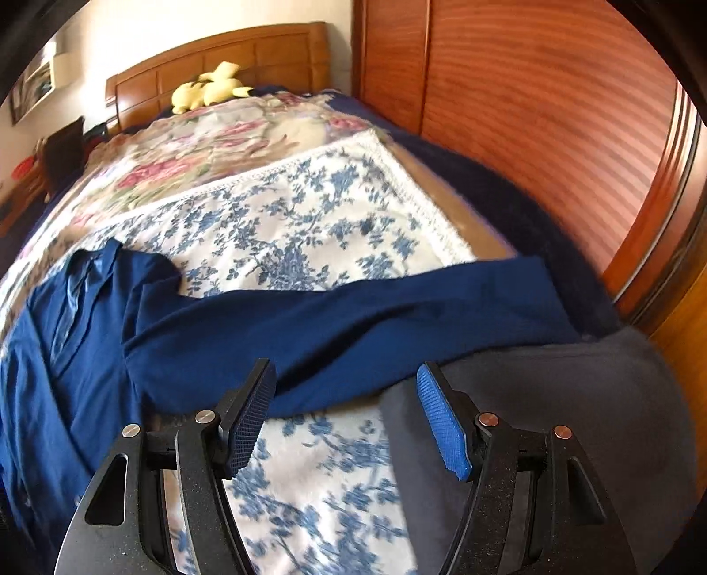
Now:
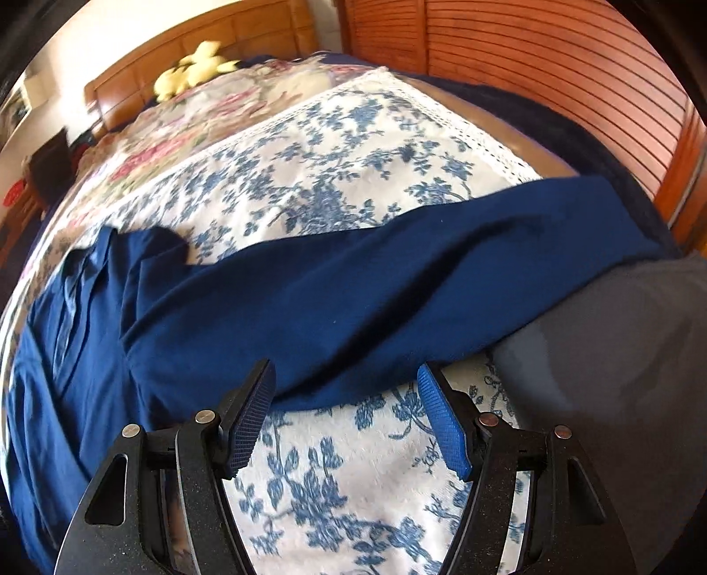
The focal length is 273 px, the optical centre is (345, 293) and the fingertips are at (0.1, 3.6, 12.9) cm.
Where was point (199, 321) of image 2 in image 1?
[187, 342]
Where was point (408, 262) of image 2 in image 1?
[333, 327]
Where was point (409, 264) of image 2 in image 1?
[333, 328]
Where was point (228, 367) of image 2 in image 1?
[205, 381]
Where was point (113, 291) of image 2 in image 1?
[116, 304]
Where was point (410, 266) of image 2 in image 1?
[333, 330]
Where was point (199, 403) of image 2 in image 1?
[181, 403]
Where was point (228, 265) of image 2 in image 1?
[212, 303]
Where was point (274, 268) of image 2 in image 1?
[246, 312]
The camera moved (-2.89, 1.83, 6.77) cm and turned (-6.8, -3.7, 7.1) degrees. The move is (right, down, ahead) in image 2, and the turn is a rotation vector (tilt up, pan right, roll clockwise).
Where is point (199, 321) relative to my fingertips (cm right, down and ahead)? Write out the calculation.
In image 1: (187, 342)
Lens distortion: too large to triangulate
Estimated depth ≈ 16.6 cm
Right of the camera ≈ -10.0 cm
Down from the camera ≈ 1.9 cm
From the fingertips = (right, down, depth) - fingertips = (-10.0, 1.9, 16.6) - (0.1, 3.6, 12.9) = (-10.1, -1.7, 3.7) cm
Would the fingertips close on that exact spot? no
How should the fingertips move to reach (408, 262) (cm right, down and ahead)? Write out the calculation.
In image 1: (333, 327)
Lens distortion: small
Corrected for the turn = (333, 327) rotated by (6.8, 3.7, -7.1) degrees = (353, 295)
Disparity in x = 353 - 408 = -55 px
Pixels from centre = 353 - 345 = 8 px
Depth = (focal length × move right - pixels from centre × move ahead) / disparity = (273 × (-2.89) - 8 × 6.77) / (-55) = (-788.97 - 54.16) / (-55) = -843.13 / (-55) = 15.3 cm
Right of the camera = (x - centre x) × depth / focal length = (408 - 345) × 15.3 / 273 = 3.5 cm
Down from the camera = (y - centre y) × depth / focal length = (262 - 293) × 15.3 / 273 = -1.7 cm
From the fingertips = (right, down, depth) - fingertips = (3.5, -1.7, 15.3) - (0.1, 3.6, 12.9) = (3.4, -5.3, 2.4) cm
Would the fingertips close on that exact spot? no
